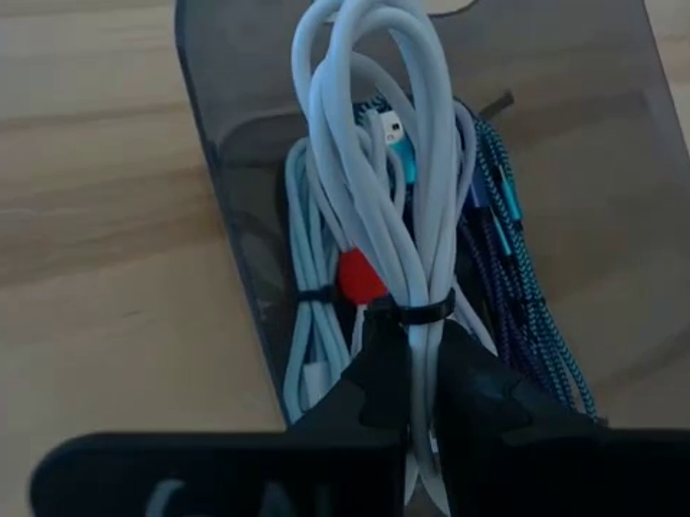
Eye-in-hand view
- 3D dist pixel (324, 352) to pixel (529, 395): 4.4 inches.
- pixel (506, 210) depth: 7.4 inches.
- depth separation pixel (184, 59) to pixel (545, 188): 1.9 inches.
